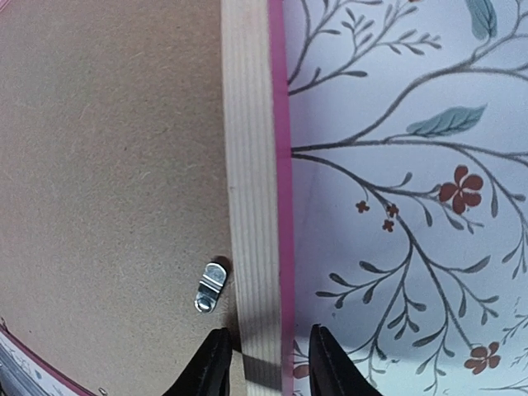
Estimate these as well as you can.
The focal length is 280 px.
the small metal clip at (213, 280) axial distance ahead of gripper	0.02 metres.
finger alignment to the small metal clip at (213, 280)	Left 0.02 metres, up 0.01 metres.
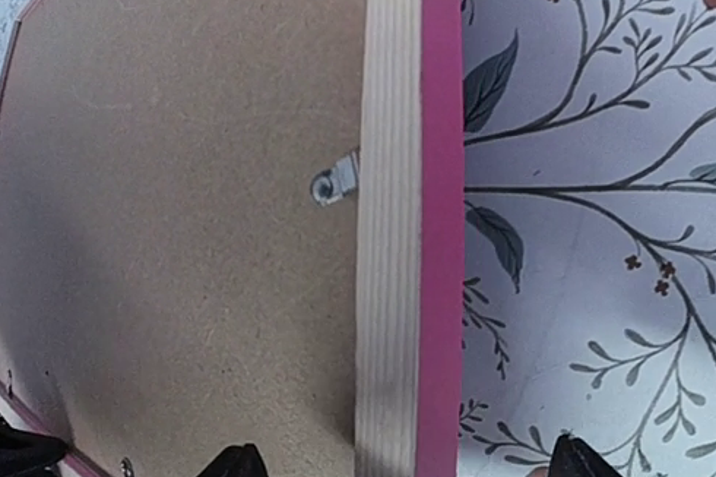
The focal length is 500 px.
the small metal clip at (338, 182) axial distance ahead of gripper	0.05 metres.
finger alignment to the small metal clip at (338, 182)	Left 0.02 metres, up 0.04 metres.
